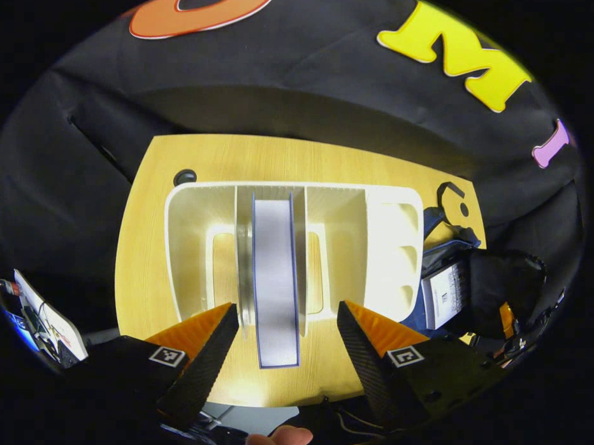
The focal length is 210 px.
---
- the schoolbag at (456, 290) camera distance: 14.6 in
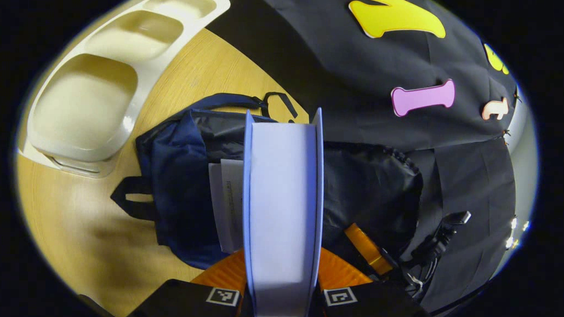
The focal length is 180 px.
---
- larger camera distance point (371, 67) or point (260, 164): point (371, 67)
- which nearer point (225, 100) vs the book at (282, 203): the book at (282, 203)
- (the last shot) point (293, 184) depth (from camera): 3.7 in
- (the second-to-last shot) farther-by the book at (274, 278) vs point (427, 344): 3.0 in
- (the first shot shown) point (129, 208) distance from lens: 13.1 in
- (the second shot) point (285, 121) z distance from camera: 20.5 in
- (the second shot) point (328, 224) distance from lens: 9.6 in
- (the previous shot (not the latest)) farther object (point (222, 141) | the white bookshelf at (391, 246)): point (222, 141)
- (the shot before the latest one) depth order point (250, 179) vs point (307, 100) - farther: point (250, 179)
